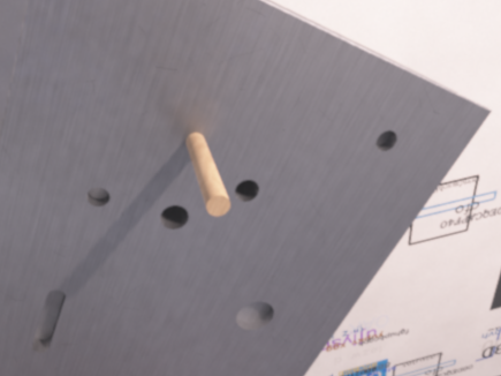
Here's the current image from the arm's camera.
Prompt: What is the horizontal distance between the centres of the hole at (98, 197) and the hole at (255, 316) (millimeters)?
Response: 93 mm

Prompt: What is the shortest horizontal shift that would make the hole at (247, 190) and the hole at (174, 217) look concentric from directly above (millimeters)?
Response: 29 mm

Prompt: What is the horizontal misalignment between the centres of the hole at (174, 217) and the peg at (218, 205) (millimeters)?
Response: 31 mm

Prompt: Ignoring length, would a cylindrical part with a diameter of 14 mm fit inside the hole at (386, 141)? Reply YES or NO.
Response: NO

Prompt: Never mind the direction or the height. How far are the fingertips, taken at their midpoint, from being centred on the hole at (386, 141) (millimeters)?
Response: 73 mm

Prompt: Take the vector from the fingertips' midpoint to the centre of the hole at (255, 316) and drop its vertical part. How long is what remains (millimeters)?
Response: 58 mm

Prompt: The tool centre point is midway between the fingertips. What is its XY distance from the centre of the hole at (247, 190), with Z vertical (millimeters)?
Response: 18 mm

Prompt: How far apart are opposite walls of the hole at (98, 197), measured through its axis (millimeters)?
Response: 8 mm

